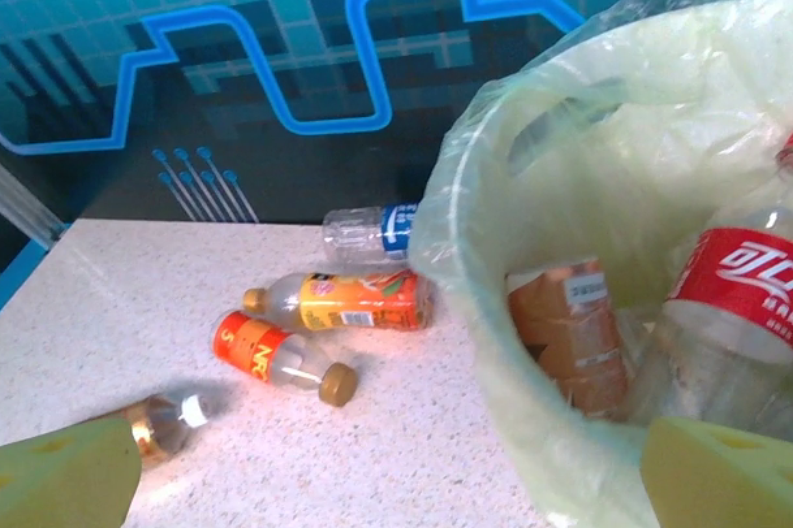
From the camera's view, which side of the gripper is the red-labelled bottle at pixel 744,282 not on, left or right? Left
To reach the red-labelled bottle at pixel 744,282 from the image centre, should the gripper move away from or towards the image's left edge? Away from
